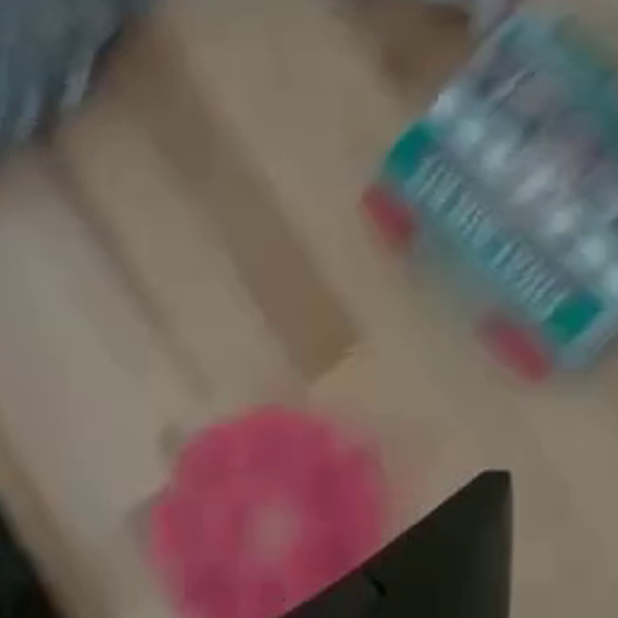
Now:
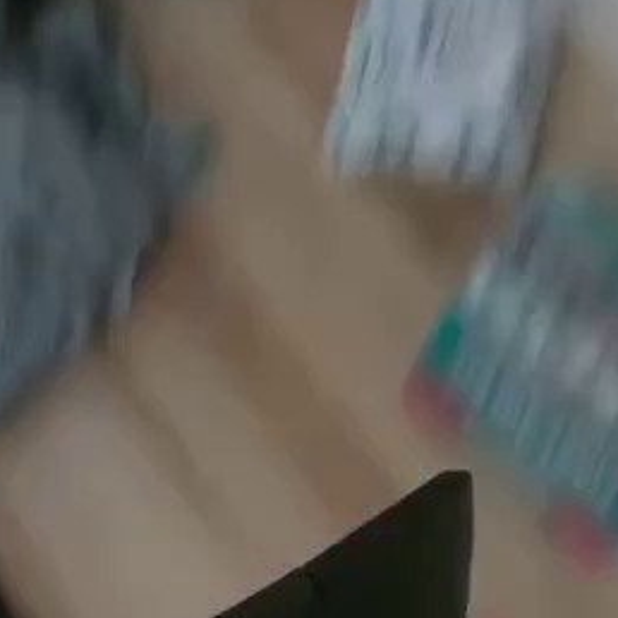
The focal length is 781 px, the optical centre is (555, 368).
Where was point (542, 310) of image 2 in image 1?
[503, 134]
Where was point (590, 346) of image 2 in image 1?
[545, 170]
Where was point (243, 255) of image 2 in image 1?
[204, 62]
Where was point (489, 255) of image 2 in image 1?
[457, 75]
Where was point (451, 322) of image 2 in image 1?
[414, 136]
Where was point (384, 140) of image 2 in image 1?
out of view
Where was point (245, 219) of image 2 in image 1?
[209, 26]
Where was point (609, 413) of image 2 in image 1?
[557, 235]
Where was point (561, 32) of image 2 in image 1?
out of view
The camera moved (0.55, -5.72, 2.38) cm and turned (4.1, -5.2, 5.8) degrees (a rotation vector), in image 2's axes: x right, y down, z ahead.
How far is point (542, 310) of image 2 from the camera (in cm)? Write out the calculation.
In image 1: (503, 134)
Lens distortion: small
Corrected for the turn = (503, 134) rotated by (-4.1, 5.2, -5.8) degrees = (554, 197)
Parallax in y = 197 − 310 = -113 px
Pixels from centre = 197 − 368 = -171 px
Depth = (focal length × move down − pixels from centre × move ahead) ÷ parallax = (781 × (-5.72) − (-171) × 2.38) ÷ (-113) = (-4467.32 − (-406.98)) ÷ (-113) = -4060.34 ÷ (-113) = 35.9 cm
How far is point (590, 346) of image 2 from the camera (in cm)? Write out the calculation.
In image 1: (545, 170)
Lens distortion: small
Corrected for the turn = (545, 170) rotated by (-4.1, 5.2, -5.8) degrees = (599, 227)
Parallax in y = 227 − 346 = -119 px
Pixels from centre = 227 − 368 = -141 px
Depth = (focal length × move down − pixels from centre × move ahead) ÷ parallax = (781 × (-5.72) − (-141) × 2.38) ÷ (-119) = (-4467.32 − (-335.58)) ÷ (-119) = -4131.74 ÷ (-119) = 34.7 cm
